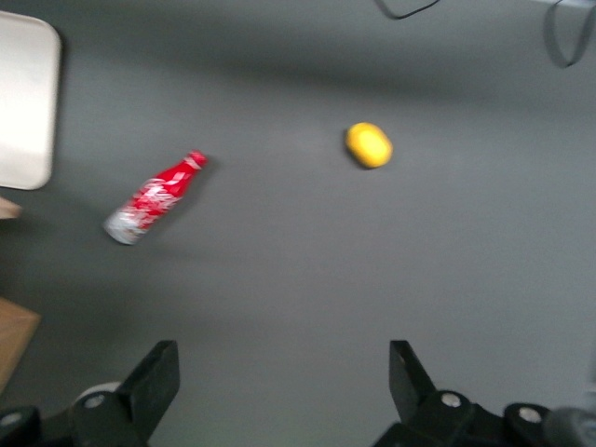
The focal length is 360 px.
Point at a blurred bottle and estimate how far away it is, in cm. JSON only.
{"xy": [154, 197], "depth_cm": 56.7}
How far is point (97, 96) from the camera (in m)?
0.583
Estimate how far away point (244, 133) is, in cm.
60.7
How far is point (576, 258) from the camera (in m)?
0.680
